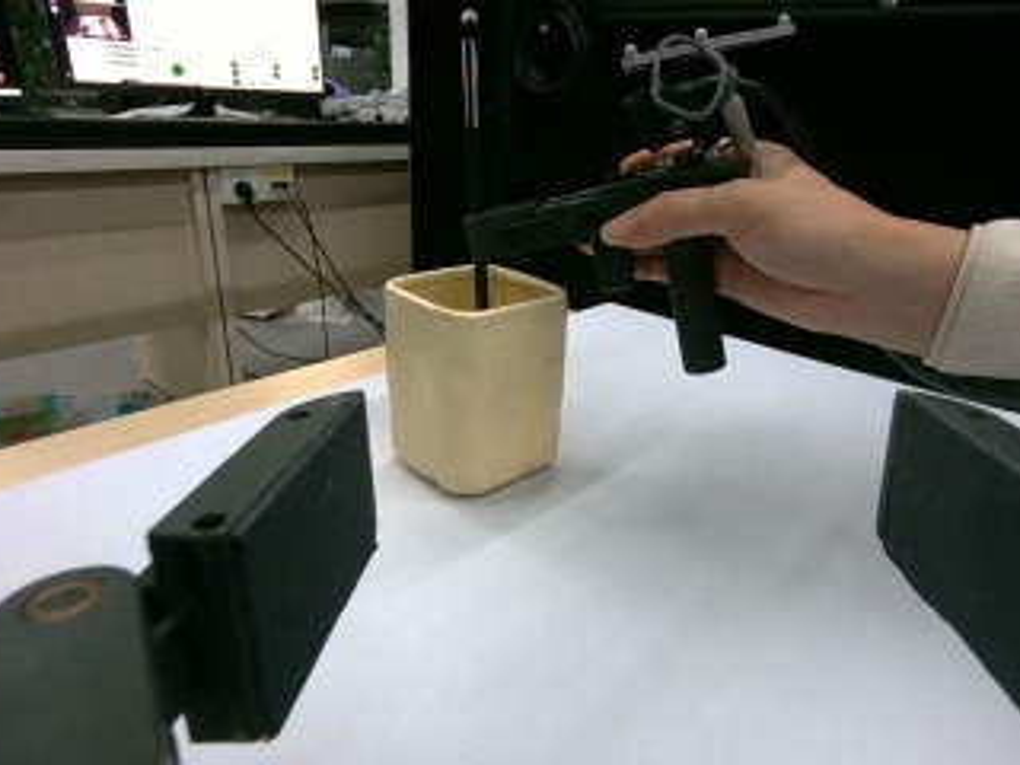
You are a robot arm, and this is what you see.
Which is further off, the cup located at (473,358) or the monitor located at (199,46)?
The monitor is further away.
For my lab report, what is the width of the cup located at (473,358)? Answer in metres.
Probably around 0.097 m.
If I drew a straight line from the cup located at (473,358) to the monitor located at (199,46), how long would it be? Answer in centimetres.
Straight line: 178.9 cm.
